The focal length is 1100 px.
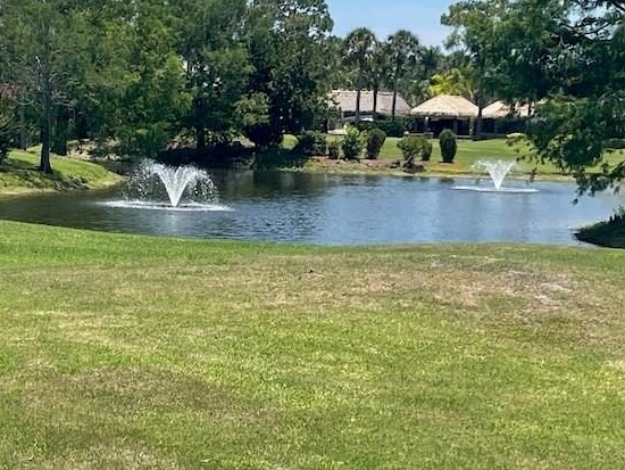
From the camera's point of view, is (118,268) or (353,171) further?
(353,171)

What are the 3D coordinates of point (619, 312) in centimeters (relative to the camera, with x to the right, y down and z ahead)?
(381, 96, 1373)

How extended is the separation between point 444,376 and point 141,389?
2991 millimetres

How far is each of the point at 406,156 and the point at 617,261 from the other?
61716 millimetres

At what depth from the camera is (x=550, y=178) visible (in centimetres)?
7245

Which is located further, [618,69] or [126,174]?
[126,174]

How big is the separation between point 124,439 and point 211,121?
235 feet

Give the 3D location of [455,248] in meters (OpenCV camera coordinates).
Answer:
(2.49, 0.24, 19.26)

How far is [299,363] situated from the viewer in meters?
10.7

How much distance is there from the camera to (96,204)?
144 feet

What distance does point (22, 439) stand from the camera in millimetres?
7847

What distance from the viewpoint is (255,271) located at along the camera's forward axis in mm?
16329

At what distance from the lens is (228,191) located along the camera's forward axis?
180ft

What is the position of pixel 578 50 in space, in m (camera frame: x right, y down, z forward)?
(8.67, -6.00, 35.94)

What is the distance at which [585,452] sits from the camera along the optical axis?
830cm

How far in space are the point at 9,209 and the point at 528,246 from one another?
85.1 feet

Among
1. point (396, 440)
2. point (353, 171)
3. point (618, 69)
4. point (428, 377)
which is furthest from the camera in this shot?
point (353, 171)

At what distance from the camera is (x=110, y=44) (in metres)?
57.9

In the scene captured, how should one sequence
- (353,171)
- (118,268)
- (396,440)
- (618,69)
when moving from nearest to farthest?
(396,440)
(118,268)
(618,69)
(353,171)

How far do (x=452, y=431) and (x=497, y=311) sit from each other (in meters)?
4.91

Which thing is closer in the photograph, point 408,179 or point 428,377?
point 428,377

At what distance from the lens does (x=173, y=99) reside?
67008 mm

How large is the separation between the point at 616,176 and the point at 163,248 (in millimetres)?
19648
